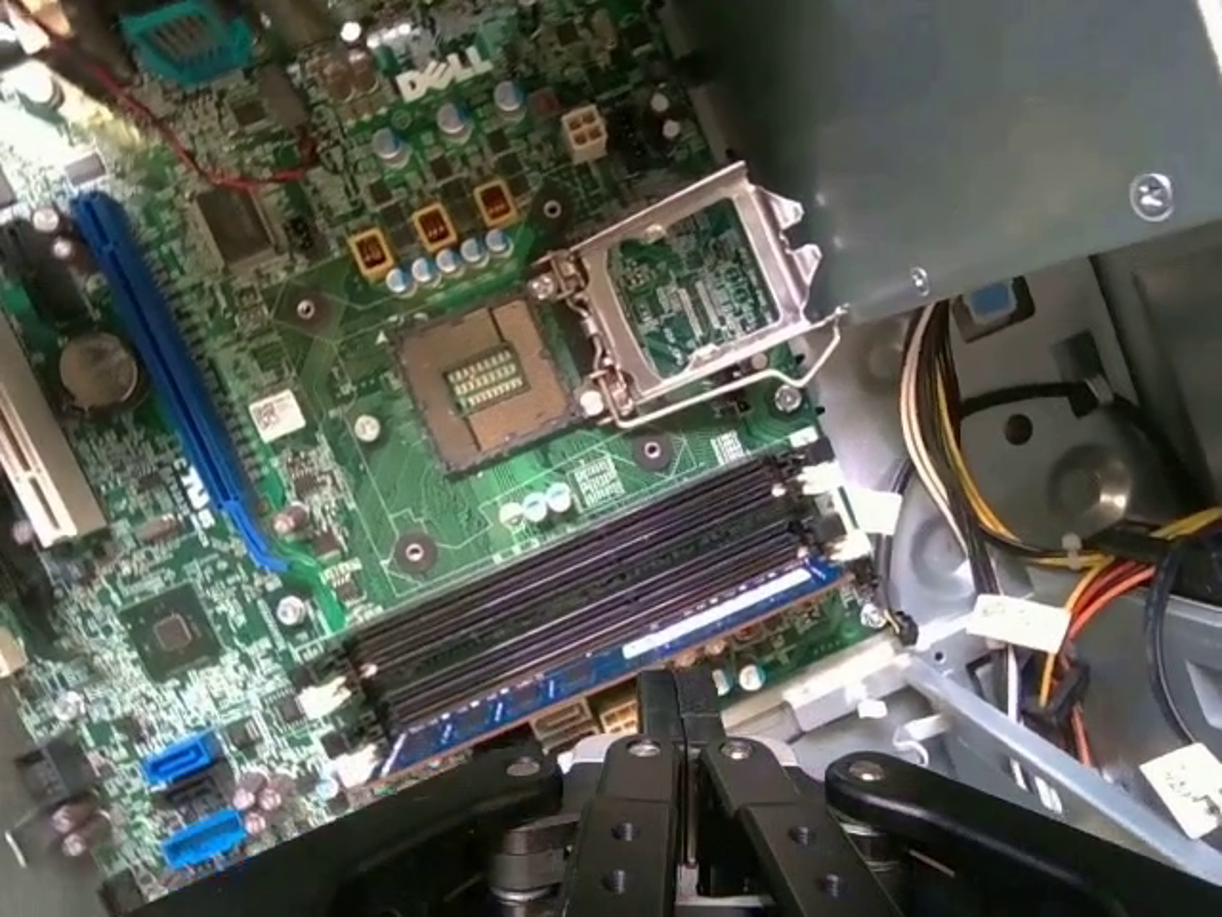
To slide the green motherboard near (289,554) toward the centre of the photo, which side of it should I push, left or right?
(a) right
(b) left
(b) left
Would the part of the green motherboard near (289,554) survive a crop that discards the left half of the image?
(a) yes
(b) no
(b) no
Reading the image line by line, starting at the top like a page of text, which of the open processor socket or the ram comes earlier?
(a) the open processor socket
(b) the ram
(a) the open processor socket
